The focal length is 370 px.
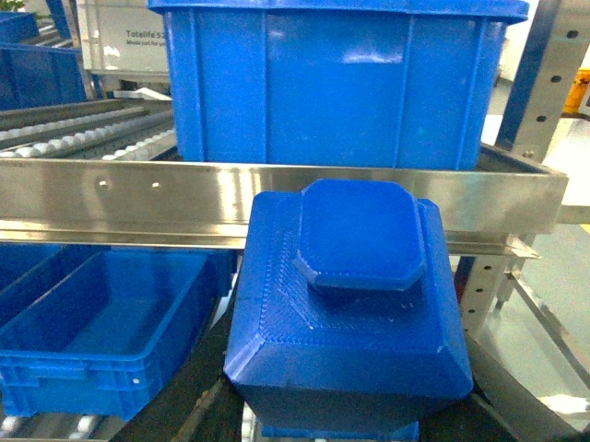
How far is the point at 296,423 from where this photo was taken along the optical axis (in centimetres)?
8.2

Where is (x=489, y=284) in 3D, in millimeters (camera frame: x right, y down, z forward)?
(326, 95, 651)

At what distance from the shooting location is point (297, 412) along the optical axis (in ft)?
0.248

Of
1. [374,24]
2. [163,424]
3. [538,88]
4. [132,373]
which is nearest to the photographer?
[163,424]

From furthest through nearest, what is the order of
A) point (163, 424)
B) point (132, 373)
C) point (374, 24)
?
point (132, 373)
point (374, 24)
point (163, 424)

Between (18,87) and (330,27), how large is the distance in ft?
3.271

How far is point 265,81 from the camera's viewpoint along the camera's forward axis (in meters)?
0.363

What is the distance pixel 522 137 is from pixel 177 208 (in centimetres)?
45.5

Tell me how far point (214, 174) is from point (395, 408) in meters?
0.345

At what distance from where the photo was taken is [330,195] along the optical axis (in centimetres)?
7.2

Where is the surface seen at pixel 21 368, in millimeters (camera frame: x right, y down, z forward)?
(-515, 255, 681)

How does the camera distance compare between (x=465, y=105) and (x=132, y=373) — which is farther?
(x=132, y=373)

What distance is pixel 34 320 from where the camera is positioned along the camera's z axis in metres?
0.802

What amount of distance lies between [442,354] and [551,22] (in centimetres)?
52.3

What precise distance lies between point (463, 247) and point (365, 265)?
405 millimetres

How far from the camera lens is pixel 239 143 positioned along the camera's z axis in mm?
394

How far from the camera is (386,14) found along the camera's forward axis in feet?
1.092

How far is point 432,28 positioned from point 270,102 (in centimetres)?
16.6

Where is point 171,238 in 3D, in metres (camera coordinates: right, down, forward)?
(-0.150, 0.010, 0.426)

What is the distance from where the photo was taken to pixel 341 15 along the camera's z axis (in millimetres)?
337

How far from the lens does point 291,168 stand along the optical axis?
37.9 centimetres

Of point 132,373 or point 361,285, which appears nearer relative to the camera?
point 361,285
